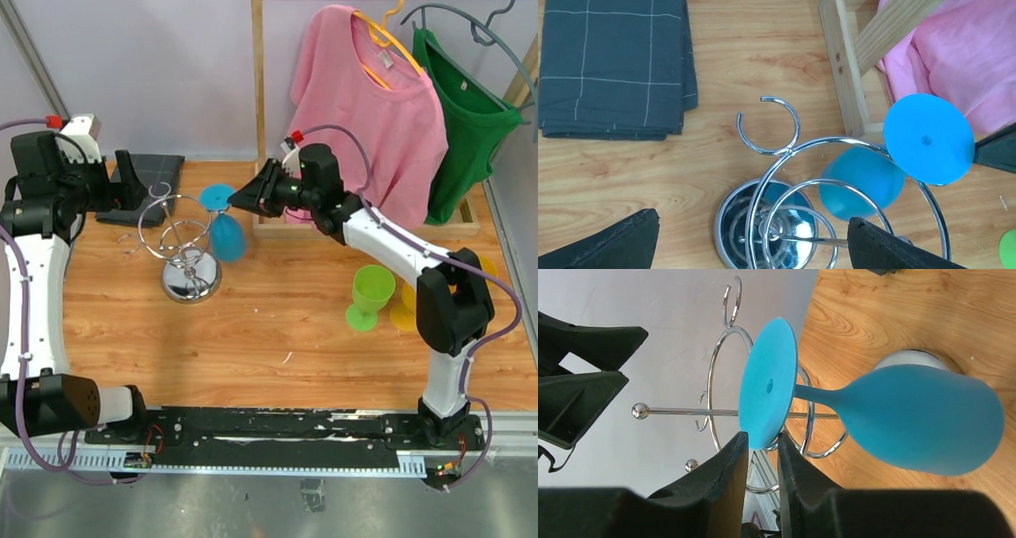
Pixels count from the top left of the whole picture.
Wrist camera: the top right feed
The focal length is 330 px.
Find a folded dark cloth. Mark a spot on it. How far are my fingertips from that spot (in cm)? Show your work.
Where the fingertips would meet: pixel (750, 219), depth ≈ 14.9 cm
Folded dark cloth: pixel (612, 54), depth ≈ 44.2 cm
Forward = object depth − fingertip depth = 44.2 − 14.9 = 29.3 cm
Right of the fingertips ≈ -18.8 cm
Down from the fingertips ≈ -18.7 cm
Straight-line distance = √(forward² + right² + down²) = √(29.3² + (-18.8)² + (-18.7)²) = 39.5 cm
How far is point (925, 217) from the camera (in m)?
0.510
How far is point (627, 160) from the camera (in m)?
0.447
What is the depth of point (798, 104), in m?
0.505
